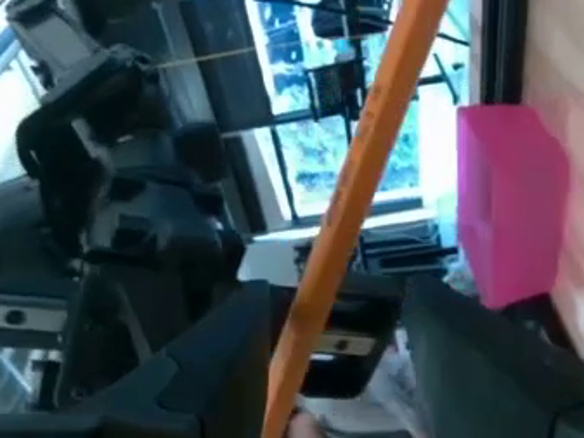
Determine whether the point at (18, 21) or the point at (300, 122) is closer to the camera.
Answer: the point at (18, 21)
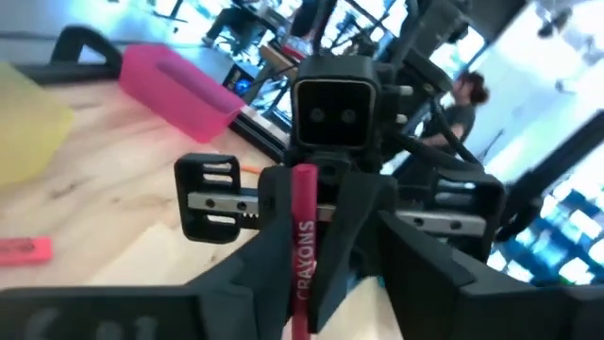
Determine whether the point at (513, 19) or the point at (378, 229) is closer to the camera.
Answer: the point at (378, 229)
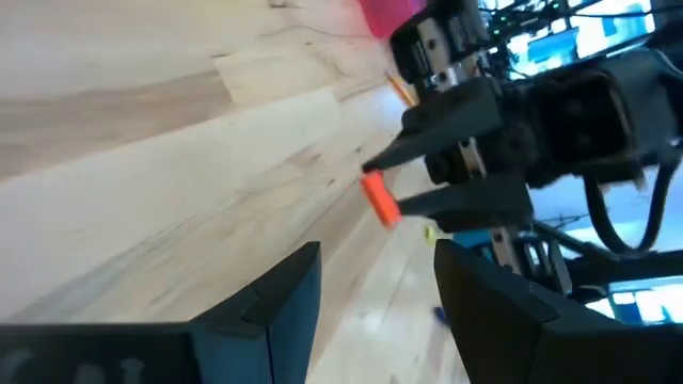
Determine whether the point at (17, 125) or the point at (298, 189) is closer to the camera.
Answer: the point at (17, 125)
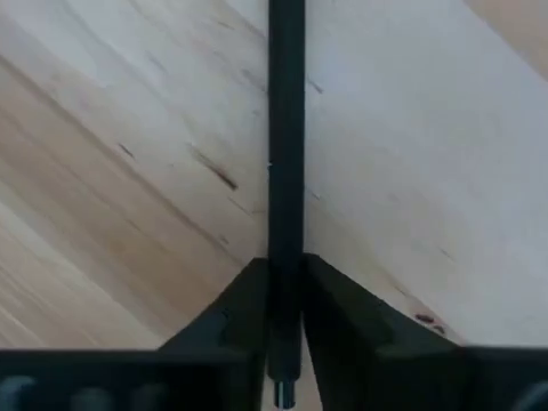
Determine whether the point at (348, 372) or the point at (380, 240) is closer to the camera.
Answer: the point at (348, 372)
